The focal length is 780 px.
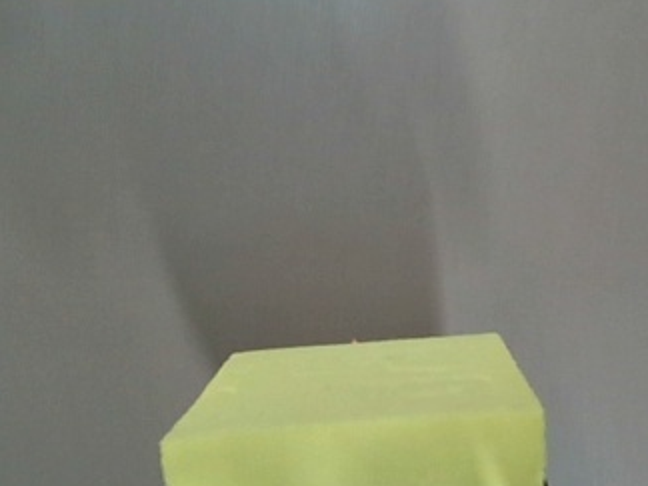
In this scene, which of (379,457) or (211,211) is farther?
(211,211)

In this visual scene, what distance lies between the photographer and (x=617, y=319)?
0.226 meters

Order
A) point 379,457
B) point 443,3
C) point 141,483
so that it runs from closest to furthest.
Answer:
1. point 379,457
2. point 443,3
3. point 141,483

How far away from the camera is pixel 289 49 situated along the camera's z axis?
221mm

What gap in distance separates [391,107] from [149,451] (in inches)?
4.86

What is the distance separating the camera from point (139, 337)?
23.3 centimetres

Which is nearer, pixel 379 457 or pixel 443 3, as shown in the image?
pixel 379 457

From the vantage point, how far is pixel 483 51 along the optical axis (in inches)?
8.59

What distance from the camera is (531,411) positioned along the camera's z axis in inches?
4.93

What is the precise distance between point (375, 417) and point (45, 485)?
0.149m

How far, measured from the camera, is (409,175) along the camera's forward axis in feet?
0.734

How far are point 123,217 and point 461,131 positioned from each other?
0.327ft

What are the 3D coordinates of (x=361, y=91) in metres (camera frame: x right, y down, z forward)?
(0.011, -0.043, 0.221)

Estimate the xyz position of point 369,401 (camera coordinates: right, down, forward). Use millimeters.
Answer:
(8, 28, 135)

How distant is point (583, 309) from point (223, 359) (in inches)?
4.25

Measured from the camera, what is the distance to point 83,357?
0.234 m

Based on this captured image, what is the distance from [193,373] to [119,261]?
3.9cm

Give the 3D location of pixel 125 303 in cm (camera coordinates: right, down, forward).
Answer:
(-5.7, 1.7, 23.2)

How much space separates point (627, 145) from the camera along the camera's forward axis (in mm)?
220

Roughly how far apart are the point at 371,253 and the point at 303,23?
0.068 m

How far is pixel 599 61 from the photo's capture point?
0.217 metres

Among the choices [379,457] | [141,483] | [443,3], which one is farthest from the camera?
[141,483]
